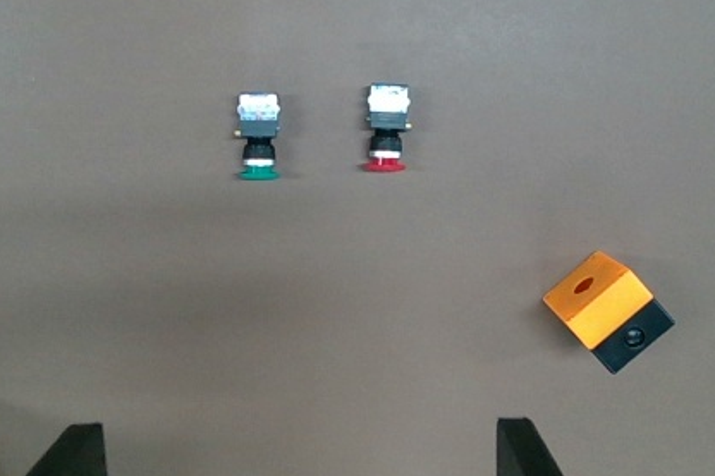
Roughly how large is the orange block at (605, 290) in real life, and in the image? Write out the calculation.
Physical size ≈ 7.1 cm
Opposite edges: (565, 326), (629, 270)
Size in the image = √((629 − 565)² + (326 − 270)²) = 85 px
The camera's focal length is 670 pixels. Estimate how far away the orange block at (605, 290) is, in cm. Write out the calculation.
Distance from the camera = focal length × physical size / size in the image = 670 × 7.1 / 85 = 56.0 cm
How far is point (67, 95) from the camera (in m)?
0.61
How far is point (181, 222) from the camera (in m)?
0.63
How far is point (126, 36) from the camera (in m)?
0.60
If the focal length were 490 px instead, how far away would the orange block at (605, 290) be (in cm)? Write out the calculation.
Distance from the camera = focal length × physical size / size in the image = 490 × 7.1 / 85 = 40.9 cm
